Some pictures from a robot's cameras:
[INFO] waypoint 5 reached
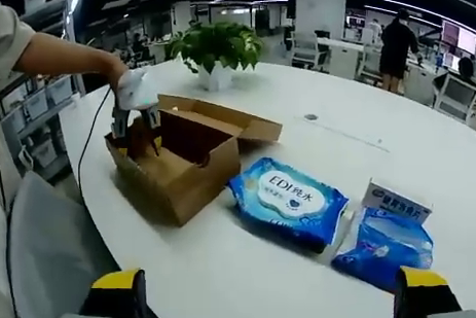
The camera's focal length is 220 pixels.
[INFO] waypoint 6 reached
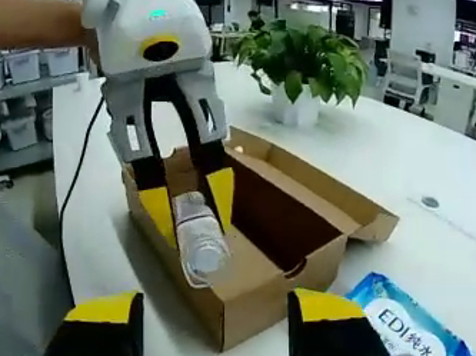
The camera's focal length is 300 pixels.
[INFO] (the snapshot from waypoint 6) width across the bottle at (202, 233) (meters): 0.026
